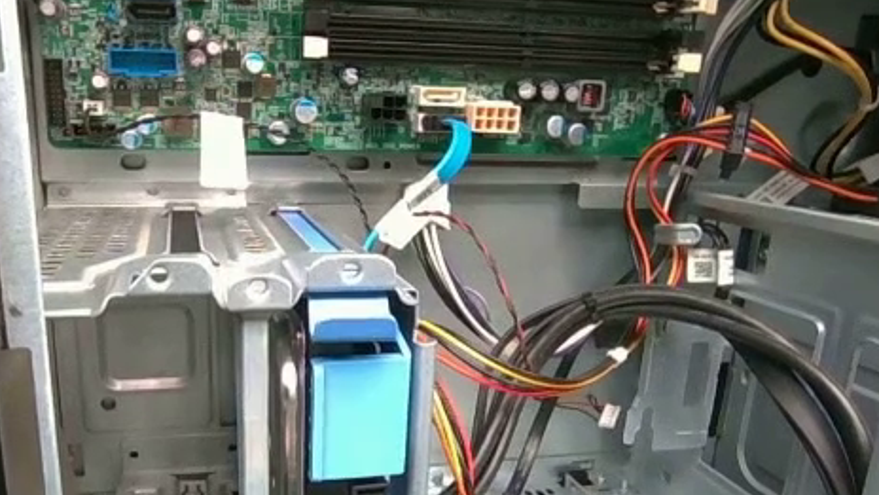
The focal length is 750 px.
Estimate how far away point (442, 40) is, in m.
0.27
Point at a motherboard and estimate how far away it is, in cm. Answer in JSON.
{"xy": [345, 8], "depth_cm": 26.0}
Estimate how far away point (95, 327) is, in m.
0.30
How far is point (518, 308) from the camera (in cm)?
33.1
